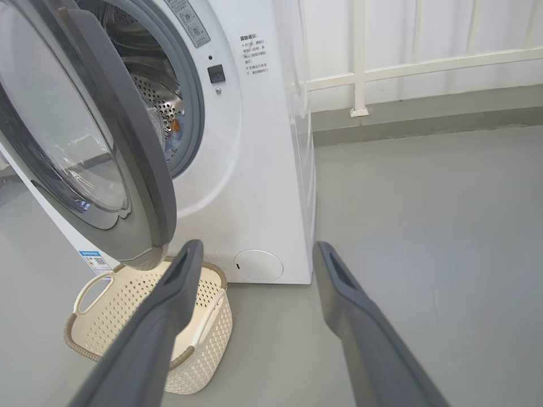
point-to-point distance the surface at 538,315–the surface at 418,111: 86.2 cm
door position in the image: 136,157
distance camera to the surface at 228,152: 44.3 cm
pixel of the round white cap: 257,264
